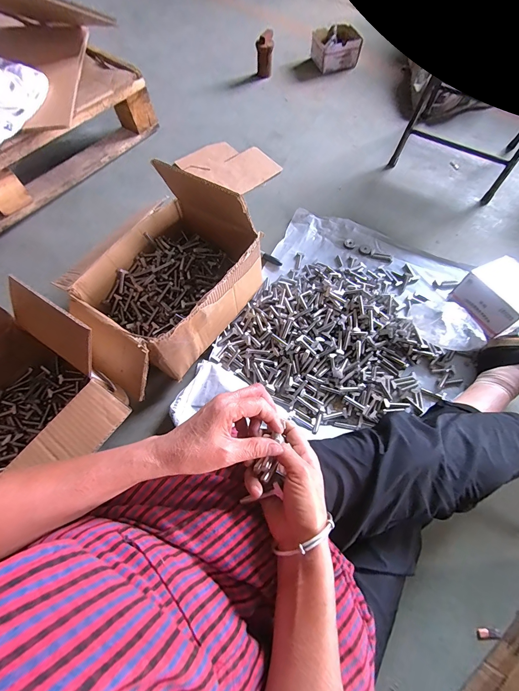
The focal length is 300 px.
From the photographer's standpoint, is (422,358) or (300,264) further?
(300,264)

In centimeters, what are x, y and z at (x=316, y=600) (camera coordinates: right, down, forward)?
(4.9, 22.0, 26.1)

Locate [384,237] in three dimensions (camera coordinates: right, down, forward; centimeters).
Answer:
(35.8, -30.8, 86.6)

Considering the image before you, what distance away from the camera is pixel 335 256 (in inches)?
33.46

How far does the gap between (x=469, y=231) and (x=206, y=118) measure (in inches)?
39.87

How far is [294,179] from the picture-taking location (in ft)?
3.24

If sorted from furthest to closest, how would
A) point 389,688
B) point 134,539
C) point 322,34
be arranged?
point 322,34 > point 389,688 > point 134,539

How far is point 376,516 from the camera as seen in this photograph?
371 mm

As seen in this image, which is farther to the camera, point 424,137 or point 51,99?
point 424,137

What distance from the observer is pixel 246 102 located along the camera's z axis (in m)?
1.19

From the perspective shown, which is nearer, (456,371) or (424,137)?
(456,371)

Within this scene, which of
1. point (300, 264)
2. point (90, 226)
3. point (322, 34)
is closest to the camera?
point (300, 264)

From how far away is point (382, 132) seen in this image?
3.645 ft

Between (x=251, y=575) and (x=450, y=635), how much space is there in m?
0.48

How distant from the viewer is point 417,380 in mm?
687

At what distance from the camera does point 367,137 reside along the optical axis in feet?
3.58

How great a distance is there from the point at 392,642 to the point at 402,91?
168.9 cm

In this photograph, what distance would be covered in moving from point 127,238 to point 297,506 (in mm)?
650

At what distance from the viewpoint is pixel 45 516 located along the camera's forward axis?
0.27 metres

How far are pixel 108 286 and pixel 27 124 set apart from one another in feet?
1.78

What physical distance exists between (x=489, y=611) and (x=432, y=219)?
3.006 feet

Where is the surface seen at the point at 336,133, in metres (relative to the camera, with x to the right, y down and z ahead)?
(0.276, -0.758, 1.082)

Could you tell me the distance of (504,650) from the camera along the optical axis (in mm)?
481
